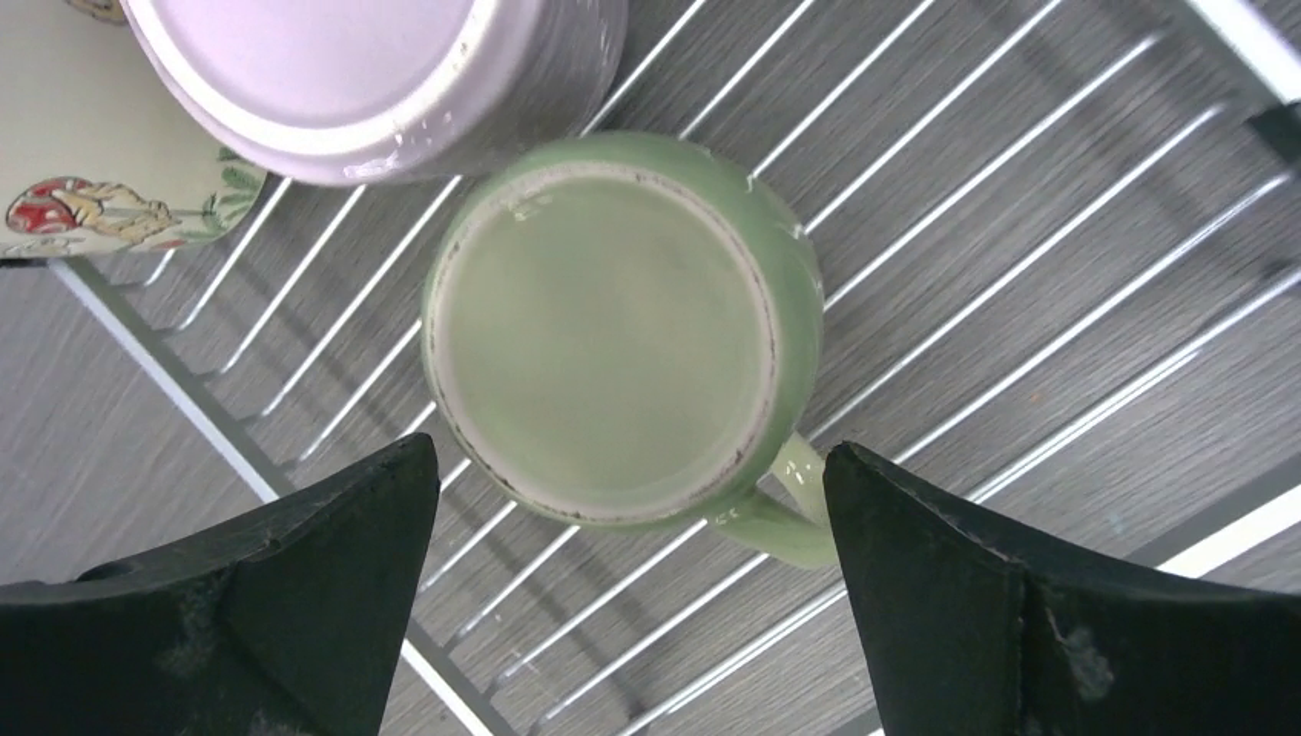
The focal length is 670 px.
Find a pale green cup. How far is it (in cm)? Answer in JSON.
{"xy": [620, 330], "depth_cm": 12.9}
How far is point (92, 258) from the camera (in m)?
0.325
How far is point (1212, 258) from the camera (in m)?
0.209
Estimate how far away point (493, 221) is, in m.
0.129
